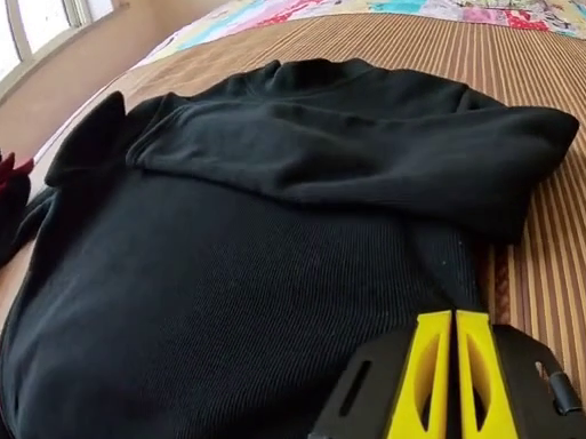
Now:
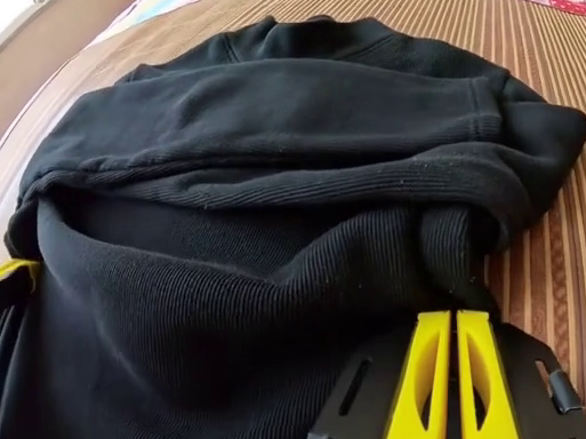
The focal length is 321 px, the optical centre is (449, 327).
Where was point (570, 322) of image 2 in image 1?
hidden
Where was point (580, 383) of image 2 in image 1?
hidden
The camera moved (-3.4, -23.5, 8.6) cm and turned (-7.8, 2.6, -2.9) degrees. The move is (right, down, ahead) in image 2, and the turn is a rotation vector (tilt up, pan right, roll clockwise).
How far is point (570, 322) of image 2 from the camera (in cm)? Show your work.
Same point in image 1: hidden, so can't triangulate
Depth by eye ≈ 22.7 cm
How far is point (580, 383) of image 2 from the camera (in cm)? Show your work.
Same point in image 1: hidden, so can't triangulate
Depth by eye ≈ 21.2 cm
